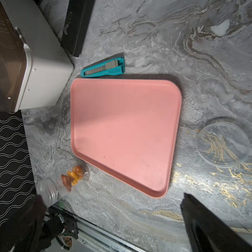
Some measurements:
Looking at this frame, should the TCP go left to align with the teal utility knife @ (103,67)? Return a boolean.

True

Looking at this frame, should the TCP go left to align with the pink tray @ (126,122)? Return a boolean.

False

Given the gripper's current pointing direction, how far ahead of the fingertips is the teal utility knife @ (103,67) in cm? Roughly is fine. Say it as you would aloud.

Twenty-nine centimetres

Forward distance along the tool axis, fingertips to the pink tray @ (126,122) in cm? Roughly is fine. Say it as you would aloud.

Twenty-three centimetres

